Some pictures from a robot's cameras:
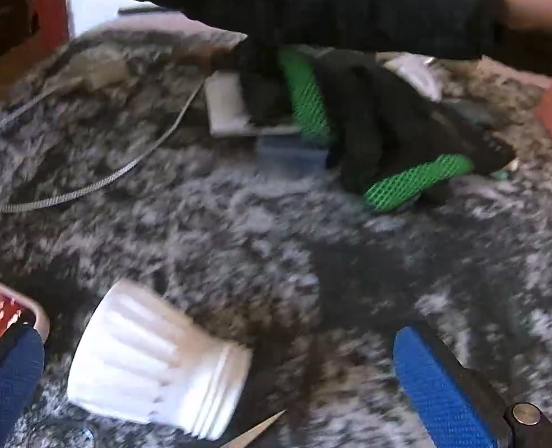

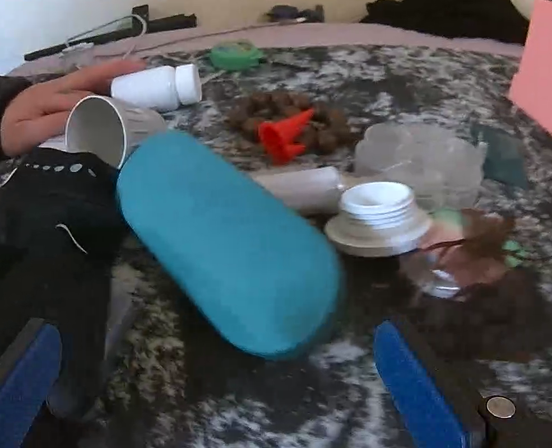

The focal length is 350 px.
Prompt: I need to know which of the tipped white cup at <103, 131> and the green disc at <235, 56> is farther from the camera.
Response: That would be the green disc.

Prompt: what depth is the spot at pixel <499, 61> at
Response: 18.7 inches from the camera.

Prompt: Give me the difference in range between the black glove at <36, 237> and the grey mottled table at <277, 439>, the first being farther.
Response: The black glove at <36, 237> is farther by 1.4 inches.

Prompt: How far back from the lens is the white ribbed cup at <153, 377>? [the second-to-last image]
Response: Estimated at 5.1 inches.

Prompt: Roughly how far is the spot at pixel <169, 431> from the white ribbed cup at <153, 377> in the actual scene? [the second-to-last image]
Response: Looks like 1.7 inches.

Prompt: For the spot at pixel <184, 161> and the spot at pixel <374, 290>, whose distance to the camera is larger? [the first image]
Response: The spot at pixel <184, 161>.

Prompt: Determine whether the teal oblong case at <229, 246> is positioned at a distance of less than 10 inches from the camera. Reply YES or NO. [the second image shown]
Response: YES

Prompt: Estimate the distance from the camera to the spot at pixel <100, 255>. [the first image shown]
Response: 8.4 inches or so.

